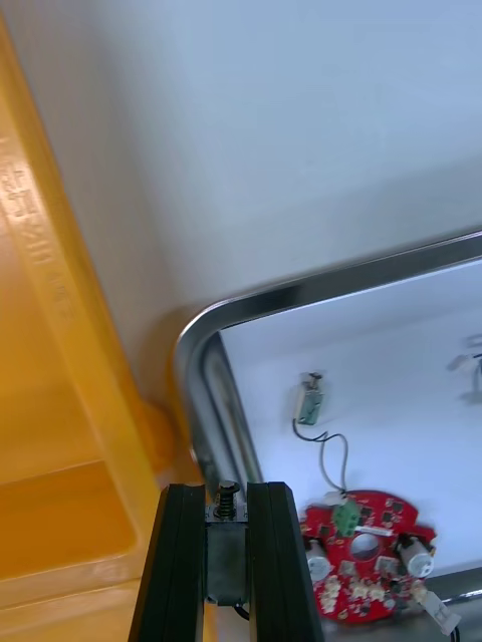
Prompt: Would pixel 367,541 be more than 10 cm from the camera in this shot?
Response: yes

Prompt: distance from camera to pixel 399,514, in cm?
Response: Close to 24.1 cm.

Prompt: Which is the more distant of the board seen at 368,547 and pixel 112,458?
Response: It's the board seen at 368,547.

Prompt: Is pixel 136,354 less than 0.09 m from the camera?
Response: no

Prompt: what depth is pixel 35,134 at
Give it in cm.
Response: Its depth is about 13.0 cm.

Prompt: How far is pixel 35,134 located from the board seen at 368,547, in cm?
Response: Close to 28.1 cm.

